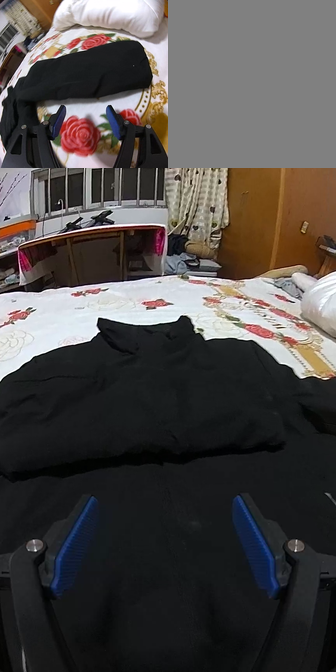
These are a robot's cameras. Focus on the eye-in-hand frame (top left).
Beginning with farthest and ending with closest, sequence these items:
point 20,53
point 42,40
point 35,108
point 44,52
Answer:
point 20,53, point 42,40, point 44,52, point 35,108

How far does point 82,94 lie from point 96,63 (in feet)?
0.23

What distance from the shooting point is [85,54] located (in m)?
0.20

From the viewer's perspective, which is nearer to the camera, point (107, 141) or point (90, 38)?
point (107, 141)

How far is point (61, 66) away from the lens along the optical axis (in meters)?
0.22

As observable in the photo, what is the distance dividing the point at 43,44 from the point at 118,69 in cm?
80.0

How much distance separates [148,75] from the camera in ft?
0.34

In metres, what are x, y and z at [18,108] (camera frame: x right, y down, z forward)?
(-0.252, 0.092, 0.219)

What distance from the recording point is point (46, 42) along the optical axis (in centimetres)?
66.1

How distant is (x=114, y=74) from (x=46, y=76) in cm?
18.0

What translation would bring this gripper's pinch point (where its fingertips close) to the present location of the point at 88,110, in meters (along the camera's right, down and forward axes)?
(0.006, 0.015, 0.033)

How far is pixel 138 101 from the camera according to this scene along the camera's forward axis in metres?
0.12

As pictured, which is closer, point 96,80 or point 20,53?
point 96,80

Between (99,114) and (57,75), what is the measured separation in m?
0.14

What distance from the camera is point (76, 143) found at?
0.13m

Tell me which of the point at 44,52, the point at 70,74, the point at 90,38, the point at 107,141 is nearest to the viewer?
the point at 107,141

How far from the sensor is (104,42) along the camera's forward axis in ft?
0.85

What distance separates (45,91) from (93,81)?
118mm

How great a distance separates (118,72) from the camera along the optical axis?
0.13 metres

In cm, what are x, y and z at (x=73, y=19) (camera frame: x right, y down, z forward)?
(-6.4, -39.5, 36.8)

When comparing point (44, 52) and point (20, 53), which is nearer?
point (44, 52)

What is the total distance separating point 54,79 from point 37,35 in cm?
167.0

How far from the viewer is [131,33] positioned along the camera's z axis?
21.1cm

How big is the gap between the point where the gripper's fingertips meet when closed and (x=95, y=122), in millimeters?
40

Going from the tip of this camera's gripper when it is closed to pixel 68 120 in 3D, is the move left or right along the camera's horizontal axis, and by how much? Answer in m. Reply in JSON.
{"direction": "left", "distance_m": 0.039}

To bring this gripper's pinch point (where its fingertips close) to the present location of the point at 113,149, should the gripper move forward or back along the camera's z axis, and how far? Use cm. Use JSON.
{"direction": "back", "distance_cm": 3.1}

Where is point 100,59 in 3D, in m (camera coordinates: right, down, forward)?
(0.036, -0.054, 0.164)
